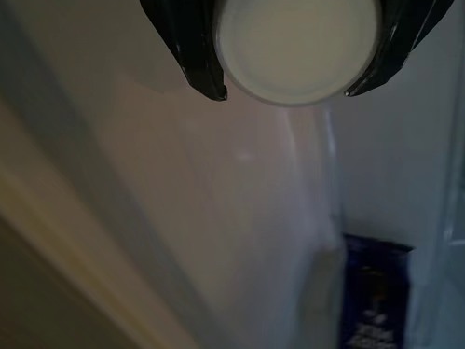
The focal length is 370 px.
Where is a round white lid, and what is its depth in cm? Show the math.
Position in the image: (297, 19)
Edges: (216, 27), (377, 27)
Apparent size = 377 - 216 = 161 px
Physical size ~ 3.4 cm
Distance from the camera = focal length * physical size / apparent size = 370 * 3.4 / 161 = 7.8 cm
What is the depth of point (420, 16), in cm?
7.4
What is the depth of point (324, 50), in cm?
8.0
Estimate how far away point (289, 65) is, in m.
0.082
